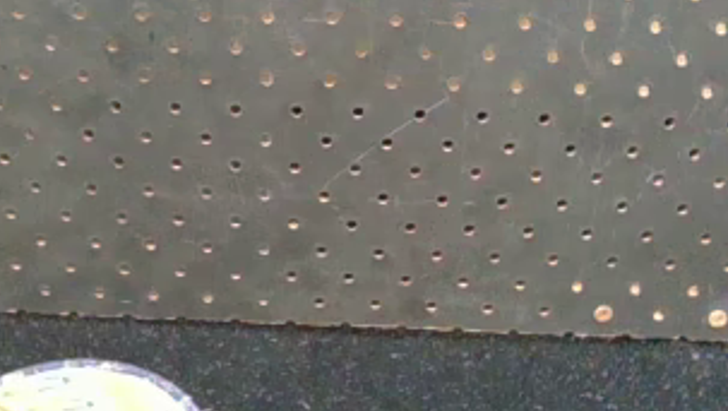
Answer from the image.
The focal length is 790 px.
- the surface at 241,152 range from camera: 33.9 cm
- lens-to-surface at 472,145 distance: 34.2 cm
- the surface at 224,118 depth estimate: 33.3 cm
